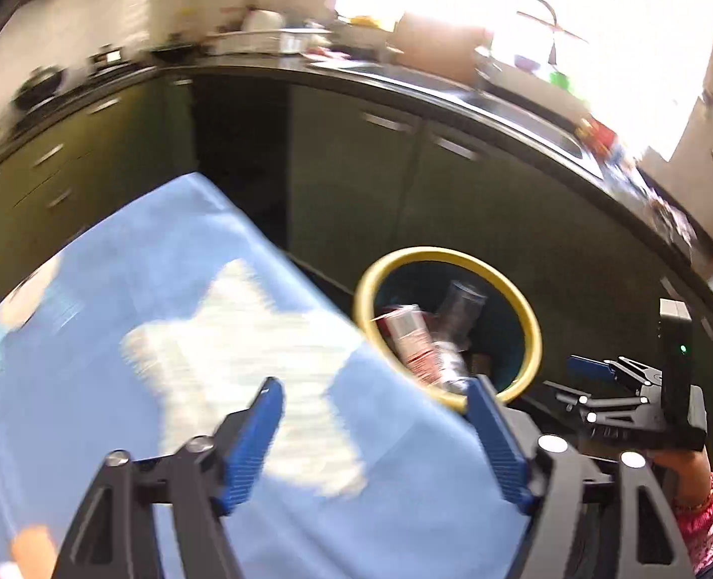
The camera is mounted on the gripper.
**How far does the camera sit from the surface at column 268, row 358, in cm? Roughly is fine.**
The surface at column 268, row 358 is at a depth of 23cm.

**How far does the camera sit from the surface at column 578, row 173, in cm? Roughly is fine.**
The surface at column 578, row 173 is at a depth of 46cm.

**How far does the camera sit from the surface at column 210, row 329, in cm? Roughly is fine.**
The surface at column 210, row 329 is at a depth of 24cm.

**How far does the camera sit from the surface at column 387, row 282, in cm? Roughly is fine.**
The surface at column 387, row 282 is at a depth of 39cm.

